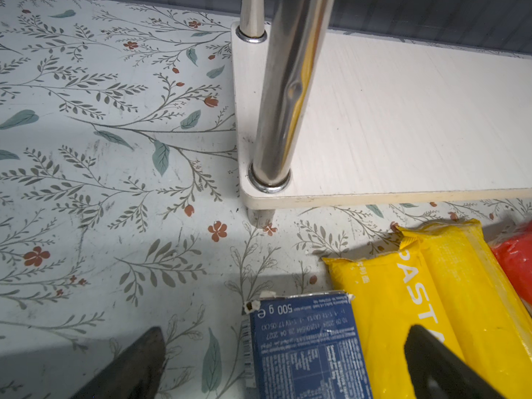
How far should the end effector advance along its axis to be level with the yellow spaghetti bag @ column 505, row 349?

~2.1 inches

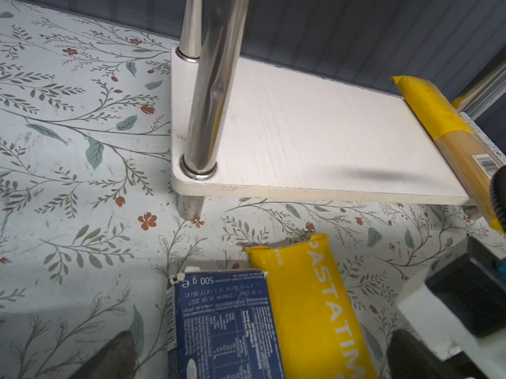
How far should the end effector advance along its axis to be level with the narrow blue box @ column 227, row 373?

~1.5 inches

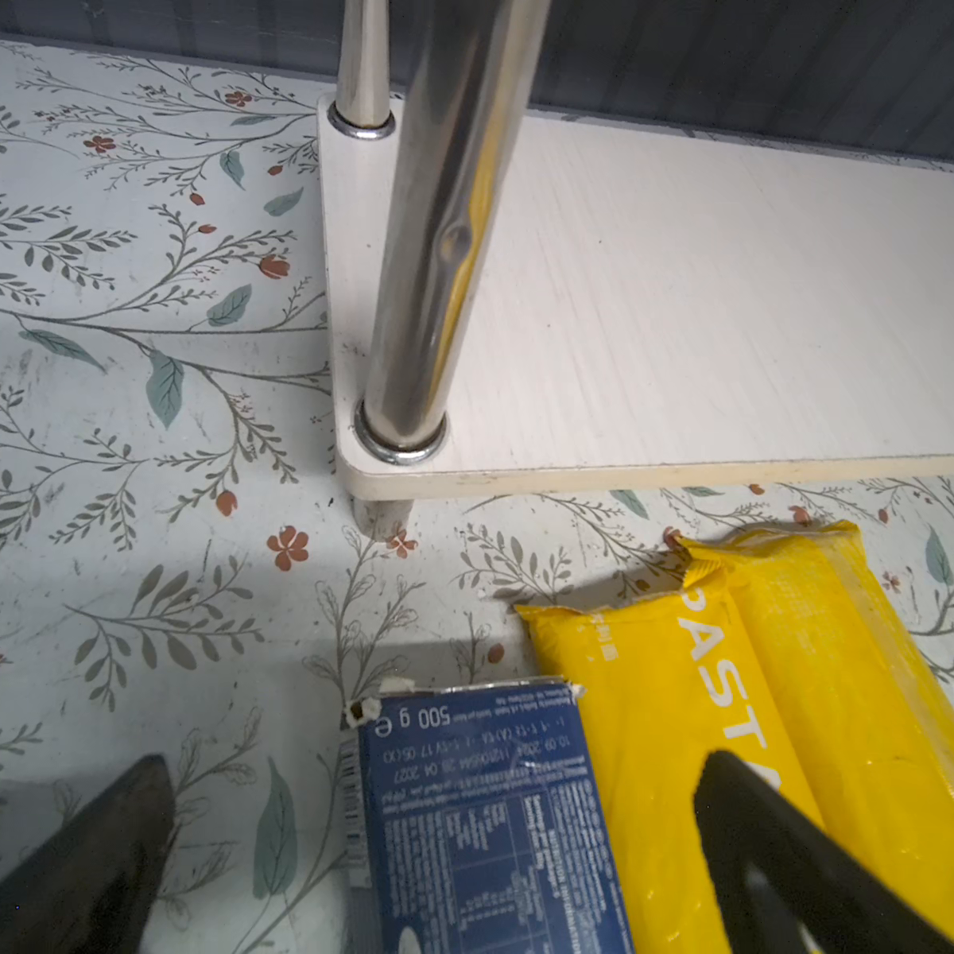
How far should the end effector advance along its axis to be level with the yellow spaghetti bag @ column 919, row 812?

~2.0 inches

